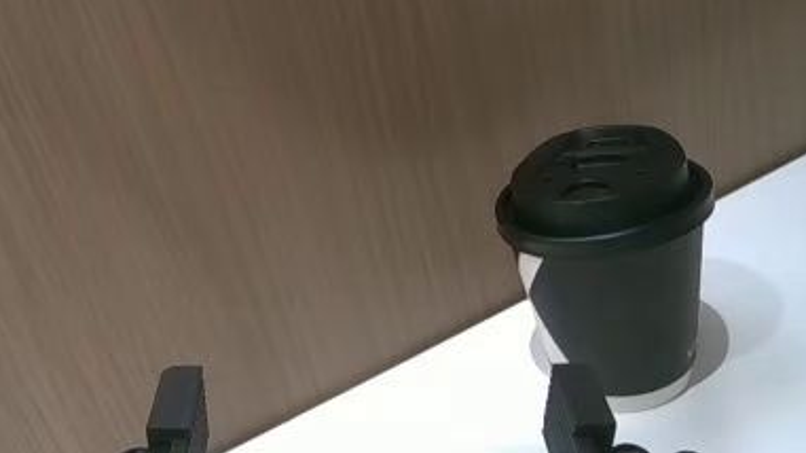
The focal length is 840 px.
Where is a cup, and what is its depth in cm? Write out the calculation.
Pixel: (599, 212)
Endpoints: (517, 255), (698, 276)
Apparent span = √((698 − 517)² + (276 − 255)²) = 182 px
Physical span ≈ 7.5 cm
Depth = focal length × physical span / apparent span = 840 × 7.5 / 182 = 34.6 cm
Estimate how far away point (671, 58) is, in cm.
47.3
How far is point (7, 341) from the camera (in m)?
0.361
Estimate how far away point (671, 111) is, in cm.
48.5
